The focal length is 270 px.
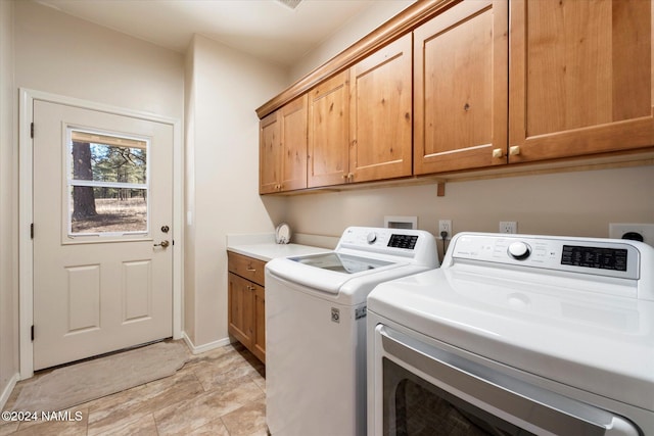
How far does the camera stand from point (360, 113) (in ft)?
5.40

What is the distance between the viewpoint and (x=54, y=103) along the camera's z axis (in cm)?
208

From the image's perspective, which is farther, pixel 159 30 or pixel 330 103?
pixel 159 30

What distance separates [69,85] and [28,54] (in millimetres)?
269

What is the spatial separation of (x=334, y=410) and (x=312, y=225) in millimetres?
1714

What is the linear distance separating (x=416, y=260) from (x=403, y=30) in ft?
3.88

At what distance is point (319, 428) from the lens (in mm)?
1069

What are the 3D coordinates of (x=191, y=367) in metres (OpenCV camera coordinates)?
(-1.06, 1.17, 2.13)

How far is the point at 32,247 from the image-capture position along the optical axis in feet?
6.57

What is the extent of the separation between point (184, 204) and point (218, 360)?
1.43 m

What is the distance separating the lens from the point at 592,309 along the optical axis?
69cm

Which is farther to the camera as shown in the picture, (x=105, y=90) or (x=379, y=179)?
(x=105, y=90)

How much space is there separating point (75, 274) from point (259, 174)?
5.53ft

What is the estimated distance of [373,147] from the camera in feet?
5.16

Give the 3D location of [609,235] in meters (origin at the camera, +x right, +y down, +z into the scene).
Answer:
(1.11, 0.07, 1.07)

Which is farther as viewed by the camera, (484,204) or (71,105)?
(71,105)

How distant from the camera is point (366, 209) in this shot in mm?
2055

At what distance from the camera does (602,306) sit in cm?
71

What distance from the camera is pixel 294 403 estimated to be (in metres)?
1.21

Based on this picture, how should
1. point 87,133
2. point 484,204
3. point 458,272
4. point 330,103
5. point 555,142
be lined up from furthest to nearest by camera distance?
point 87,133, point 330,103, point 484,204, point 458,272, point 555,142

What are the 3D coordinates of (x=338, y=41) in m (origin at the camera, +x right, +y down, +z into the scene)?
(0.10, -1.51, 2.32)

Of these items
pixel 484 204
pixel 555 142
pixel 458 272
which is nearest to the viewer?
pixel 555 142

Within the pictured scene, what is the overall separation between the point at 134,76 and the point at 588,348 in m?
3.26
